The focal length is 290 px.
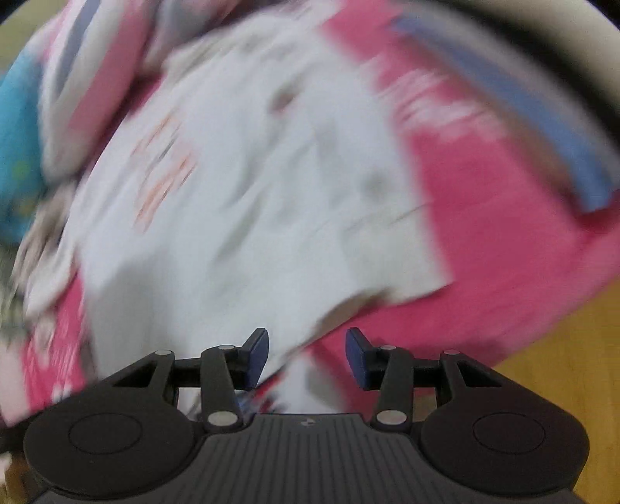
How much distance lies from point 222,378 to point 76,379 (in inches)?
24.66

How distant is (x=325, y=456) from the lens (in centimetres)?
4.6

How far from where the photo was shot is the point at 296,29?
32.1 centimetres

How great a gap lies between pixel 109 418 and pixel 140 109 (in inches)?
23.99

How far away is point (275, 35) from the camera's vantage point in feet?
1.094

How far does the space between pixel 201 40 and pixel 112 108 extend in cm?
23.5

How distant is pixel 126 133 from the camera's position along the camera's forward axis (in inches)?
17.52

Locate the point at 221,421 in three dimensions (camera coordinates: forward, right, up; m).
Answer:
(0.055, -0.019, -0.032)

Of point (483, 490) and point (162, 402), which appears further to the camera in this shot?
point (162, 402)

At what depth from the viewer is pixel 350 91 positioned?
0.271 meters

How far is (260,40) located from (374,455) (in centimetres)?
50.0

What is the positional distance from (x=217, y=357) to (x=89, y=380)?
20.88 inches

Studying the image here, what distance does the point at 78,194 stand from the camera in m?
0.517

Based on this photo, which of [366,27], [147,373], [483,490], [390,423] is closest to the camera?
[483,490]

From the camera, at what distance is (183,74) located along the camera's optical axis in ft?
1.283

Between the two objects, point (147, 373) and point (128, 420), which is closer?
point (128, 420)

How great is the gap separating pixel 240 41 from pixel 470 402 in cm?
53.2

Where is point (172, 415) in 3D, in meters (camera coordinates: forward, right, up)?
(0.053, -0.030, -0.032)

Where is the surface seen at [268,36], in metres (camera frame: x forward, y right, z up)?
(0.338, -0.061, 0.362)

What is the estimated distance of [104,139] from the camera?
1.610 feet

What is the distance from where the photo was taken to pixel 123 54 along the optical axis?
0.341 m

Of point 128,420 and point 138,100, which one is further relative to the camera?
point 138,100

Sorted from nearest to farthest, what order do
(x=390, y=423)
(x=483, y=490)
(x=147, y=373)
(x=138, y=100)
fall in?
1. (x=483, y=490)
2. (x=390, y=423)
3. (x=147, y=373)
4. (x=138, y=100)
